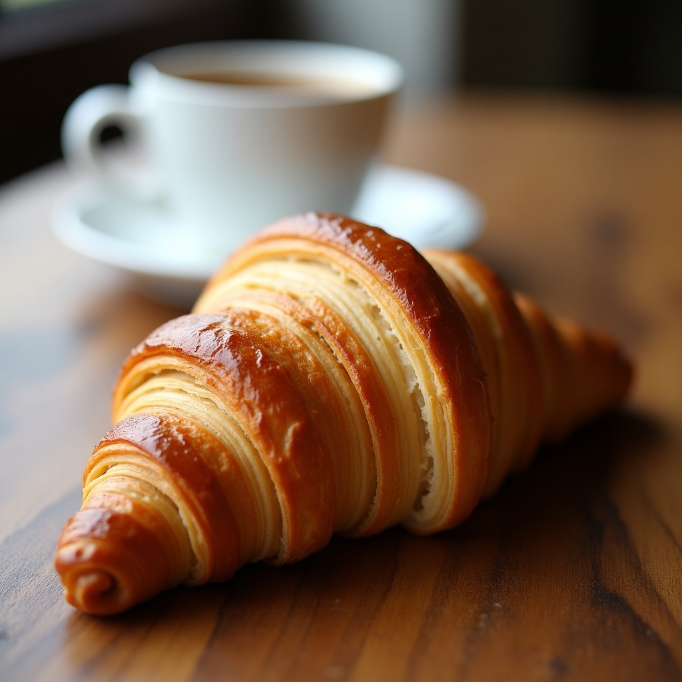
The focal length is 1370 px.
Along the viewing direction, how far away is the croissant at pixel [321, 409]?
31.0 cm
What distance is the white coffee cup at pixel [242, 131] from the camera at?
43.4 cm
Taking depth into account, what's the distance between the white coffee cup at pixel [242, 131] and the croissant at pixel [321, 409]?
15.1 cm
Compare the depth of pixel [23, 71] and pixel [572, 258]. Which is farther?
pixel [23, 71]
